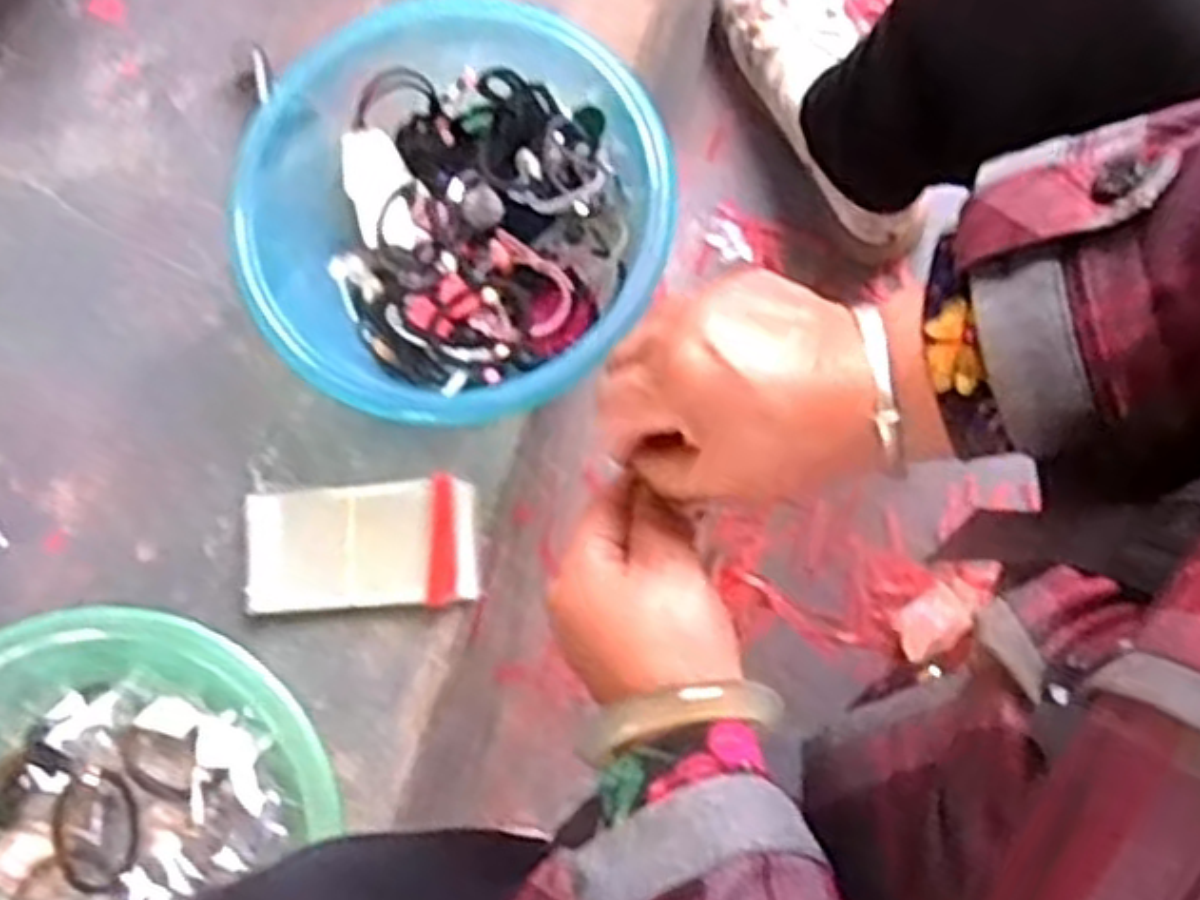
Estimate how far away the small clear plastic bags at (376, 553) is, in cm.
65.1
